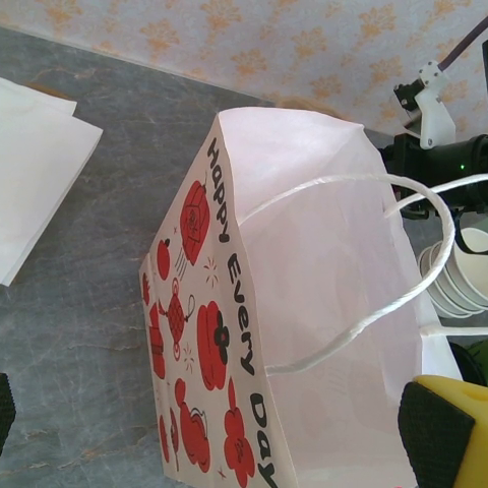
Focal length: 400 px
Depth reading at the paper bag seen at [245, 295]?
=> ~19.3 cm
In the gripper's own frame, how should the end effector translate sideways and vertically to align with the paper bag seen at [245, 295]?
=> right 1.9 cm / down 3.4 cm
